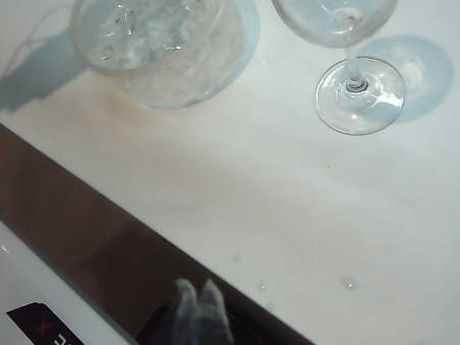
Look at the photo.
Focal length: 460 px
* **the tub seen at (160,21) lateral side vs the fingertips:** Left
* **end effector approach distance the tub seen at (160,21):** 36.9 cm
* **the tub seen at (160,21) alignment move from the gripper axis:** Left by 7.8 cm; down by 7.5 cm
